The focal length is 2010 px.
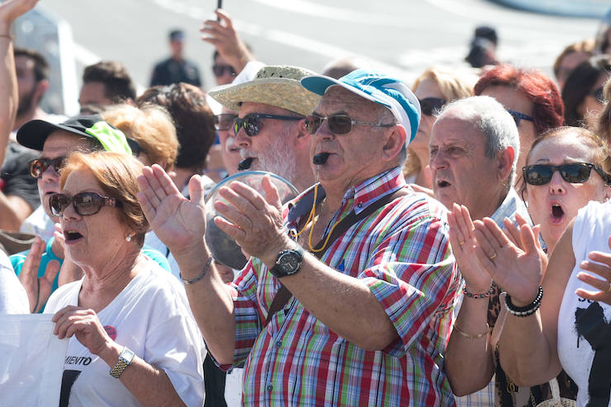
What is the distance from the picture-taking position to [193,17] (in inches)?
2325

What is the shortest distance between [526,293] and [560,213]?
2657 mm

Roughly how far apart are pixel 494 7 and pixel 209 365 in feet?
180

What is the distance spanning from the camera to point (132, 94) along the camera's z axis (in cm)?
1514

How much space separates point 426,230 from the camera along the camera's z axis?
6925mm

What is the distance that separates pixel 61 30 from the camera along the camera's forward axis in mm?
28345

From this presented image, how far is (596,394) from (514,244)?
0.57 meters

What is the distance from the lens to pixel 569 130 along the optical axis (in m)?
9.32

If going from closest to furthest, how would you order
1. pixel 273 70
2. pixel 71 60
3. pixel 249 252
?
pixel 249 252, pixel 273 70, pixel 71 60

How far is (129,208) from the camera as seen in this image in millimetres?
7941

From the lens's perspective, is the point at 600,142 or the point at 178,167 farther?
the point at 178,167

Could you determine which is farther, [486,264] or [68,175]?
[68,175]

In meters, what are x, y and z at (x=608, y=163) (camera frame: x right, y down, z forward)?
(1.18, -0.16, 7.85)

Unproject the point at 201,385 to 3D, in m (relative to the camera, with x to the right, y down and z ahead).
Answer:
(-0.39, 0.67, 7.47)

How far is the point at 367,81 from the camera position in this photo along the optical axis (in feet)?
24.6

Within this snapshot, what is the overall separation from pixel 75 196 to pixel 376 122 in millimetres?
1259

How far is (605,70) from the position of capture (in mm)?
12808

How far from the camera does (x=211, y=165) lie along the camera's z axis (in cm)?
1517

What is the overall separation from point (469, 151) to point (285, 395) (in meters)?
1.83

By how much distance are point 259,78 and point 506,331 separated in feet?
11.0

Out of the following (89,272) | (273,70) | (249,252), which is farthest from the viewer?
(273,70)

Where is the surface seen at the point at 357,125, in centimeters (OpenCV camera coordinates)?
(19, -29, 738)
